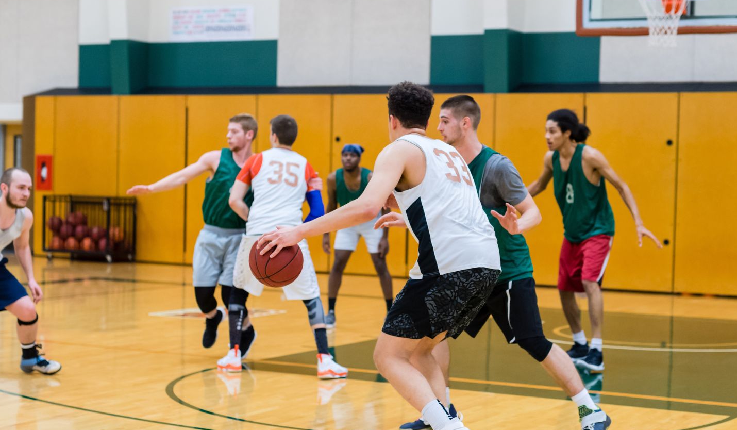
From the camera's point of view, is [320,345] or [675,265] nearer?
[320,345]

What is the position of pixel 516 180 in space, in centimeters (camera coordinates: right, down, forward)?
(71, -17, 504)

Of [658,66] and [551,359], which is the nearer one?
[551,359]

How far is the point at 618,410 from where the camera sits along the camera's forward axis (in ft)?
19.4

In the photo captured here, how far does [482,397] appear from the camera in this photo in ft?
20.4

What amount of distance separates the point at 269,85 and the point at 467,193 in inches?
444

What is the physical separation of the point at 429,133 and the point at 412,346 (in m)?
9.17

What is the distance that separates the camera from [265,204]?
264 inches

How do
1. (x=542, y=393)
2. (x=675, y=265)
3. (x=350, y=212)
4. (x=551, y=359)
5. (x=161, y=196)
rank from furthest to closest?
(x=161, y=196) > (x=675, y=265) > (x=542, y=393) > (x=551, y=359) > (x=350, y=212)

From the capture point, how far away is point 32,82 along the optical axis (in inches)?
662

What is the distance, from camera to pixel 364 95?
1389 cm

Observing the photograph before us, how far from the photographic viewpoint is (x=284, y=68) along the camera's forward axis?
50.1 ft

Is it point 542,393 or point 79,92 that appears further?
point 79,92

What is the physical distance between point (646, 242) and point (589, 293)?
5767 mm

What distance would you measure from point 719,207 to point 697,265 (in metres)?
0.74

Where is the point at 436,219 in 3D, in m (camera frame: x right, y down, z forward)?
(0.28, 0.02, 4.30)

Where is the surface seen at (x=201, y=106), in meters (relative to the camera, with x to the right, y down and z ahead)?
(-2.37, -1.53, 14.90)

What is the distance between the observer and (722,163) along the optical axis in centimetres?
1238

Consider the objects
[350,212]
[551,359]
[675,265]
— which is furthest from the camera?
[675,265]

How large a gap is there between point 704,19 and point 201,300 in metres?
5.60

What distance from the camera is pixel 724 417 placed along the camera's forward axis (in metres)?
5.76

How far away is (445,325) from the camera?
4.36 meters

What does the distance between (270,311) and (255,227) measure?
3603mm
